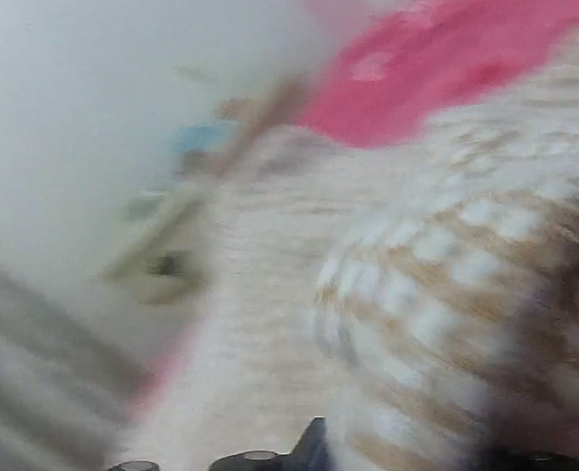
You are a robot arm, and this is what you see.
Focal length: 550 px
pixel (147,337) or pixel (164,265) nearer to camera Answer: pixel (164,265)
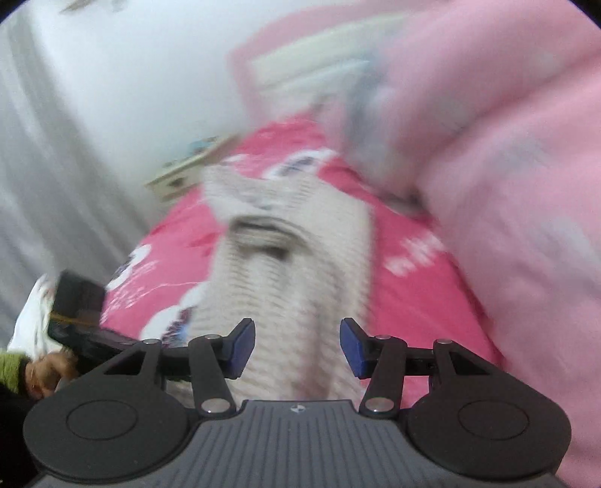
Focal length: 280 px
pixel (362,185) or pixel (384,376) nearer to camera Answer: pixel (384,376)
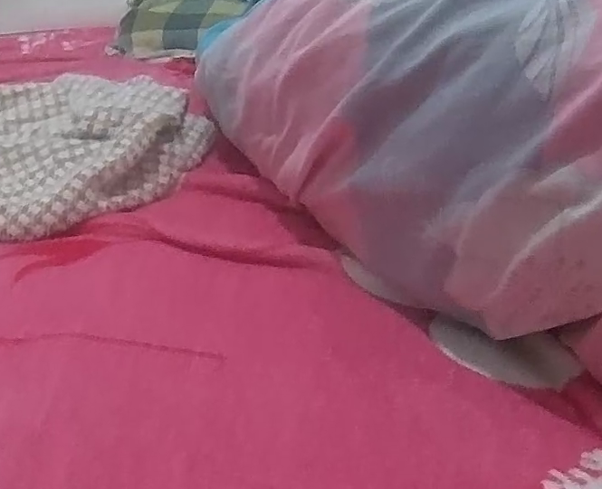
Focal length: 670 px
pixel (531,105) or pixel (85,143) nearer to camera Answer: pixel (531,105)
